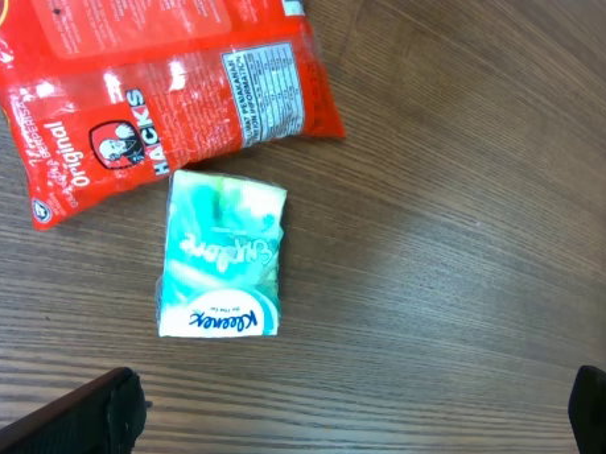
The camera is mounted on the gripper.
If the packet near (219,302) is the target, is a leftward correction in the camera view the wrong move?
no
If the two vertical halves of the frame changed places, would the part of the red snack bag near (143,85) be found to the left of the centre line?
no
